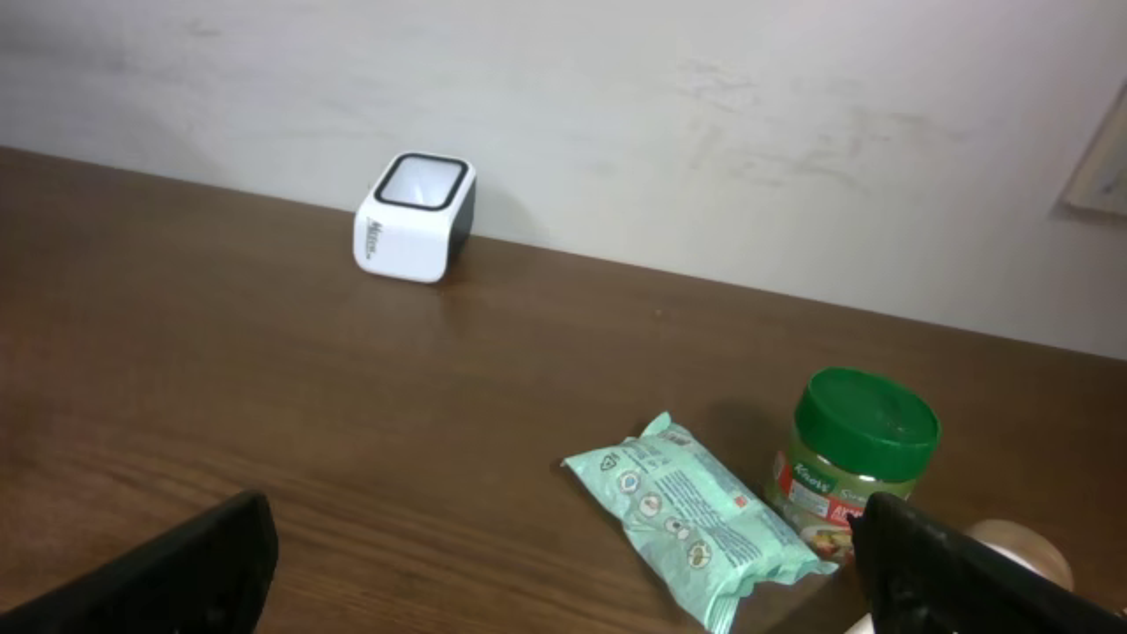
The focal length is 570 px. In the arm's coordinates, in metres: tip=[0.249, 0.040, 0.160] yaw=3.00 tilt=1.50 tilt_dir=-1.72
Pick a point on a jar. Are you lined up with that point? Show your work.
Jar: pixel (860, 462)
Where the gripper would land if it went straight down: below the picture
Offset right in the picture ≈ 0.156 m
Offset up in the picture ≈ 0.141 m
Picture right, in the arm's axes = (cos(yaw), sin(yaw)) = (cos(3.00), sin(3.00)) = (-0.990, 0.141)
Picture up, in the arm's axes = (-sin(yaw), cos(yaw)) = (-0.141, -0.990)
Move = offset right * picture right + offset up * picture up = 0.156 * (-0.990, 0.141) + 0.141 * (-0.141, -0.990) = (-0.174, -0.118) m
Target = tip + move = (0.249, 0.040) + (-0.174, -0.118) = (0.075, -0.078) m
Length of the move = sqrt((-0.174)^2 + (-0.118)^2) = 0.210 m
Lined up (within 0.02 m)? 0.210 >= 0.02, so no
